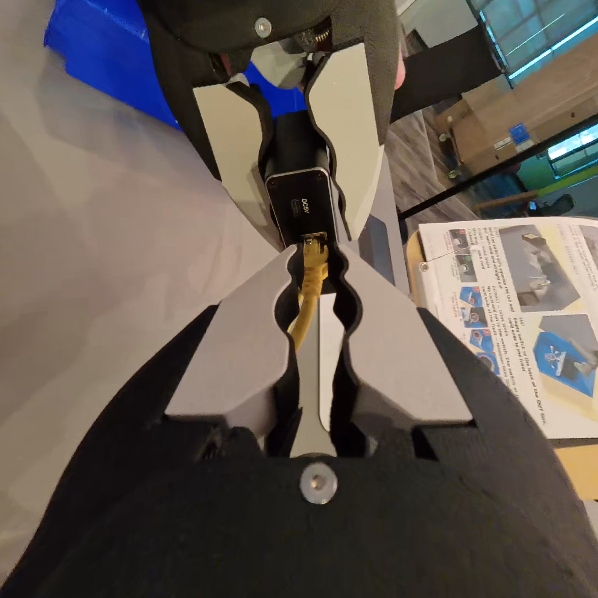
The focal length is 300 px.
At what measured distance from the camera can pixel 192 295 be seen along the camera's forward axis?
0.36m

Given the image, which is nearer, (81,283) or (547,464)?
(547,464)

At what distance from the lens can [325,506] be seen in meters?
0.05

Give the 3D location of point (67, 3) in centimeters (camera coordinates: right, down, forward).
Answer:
(-20.3, -26.2, 25.8)

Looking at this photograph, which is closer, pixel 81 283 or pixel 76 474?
pixel 76 474

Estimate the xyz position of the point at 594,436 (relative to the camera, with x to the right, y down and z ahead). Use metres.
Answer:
(0.329, 0.150, 0.331)

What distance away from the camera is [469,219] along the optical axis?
3631 millimetres

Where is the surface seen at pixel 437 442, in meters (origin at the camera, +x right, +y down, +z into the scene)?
(0.027, 0.028, 0.060)

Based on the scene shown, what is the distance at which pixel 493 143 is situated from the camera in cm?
305.1

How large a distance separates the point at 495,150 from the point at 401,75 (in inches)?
156.02

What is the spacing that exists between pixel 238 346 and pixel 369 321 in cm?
3.7

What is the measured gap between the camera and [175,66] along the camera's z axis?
119 mm

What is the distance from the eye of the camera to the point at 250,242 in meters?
0.44

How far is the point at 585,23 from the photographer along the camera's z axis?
3.88 m

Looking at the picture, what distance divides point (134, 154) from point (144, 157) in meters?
0.01

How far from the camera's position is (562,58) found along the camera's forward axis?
269.0cm

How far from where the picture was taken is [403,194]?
8.216 feet

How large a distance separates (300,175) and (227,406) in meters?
0.09

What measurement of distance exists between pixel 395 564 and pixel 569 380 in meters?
0.44

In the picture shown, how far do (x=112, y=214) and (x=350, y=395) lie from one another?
13.77 inches
